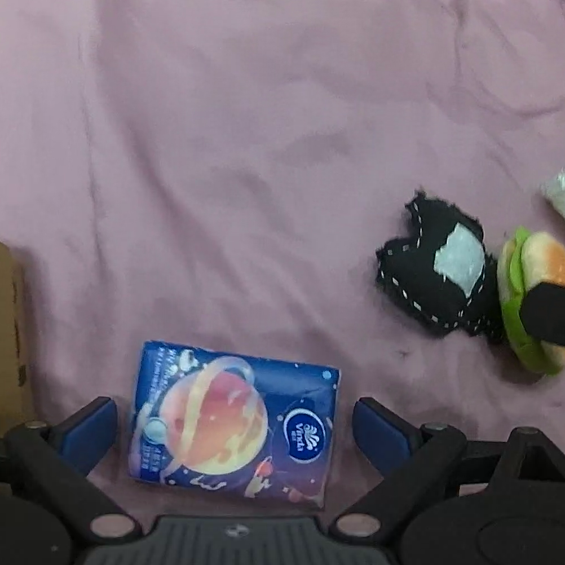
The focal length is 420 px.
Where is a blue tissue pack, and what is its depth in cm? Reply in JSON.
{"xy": [219, 421], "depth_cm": 13.9}
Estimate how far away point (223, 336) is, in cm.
16.6
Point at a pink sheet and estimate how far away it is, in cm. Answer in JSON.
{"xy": [194, 123], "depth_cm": 18.4}
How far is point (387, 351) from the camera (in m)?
0.160
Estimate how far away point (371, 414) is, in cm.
12.6
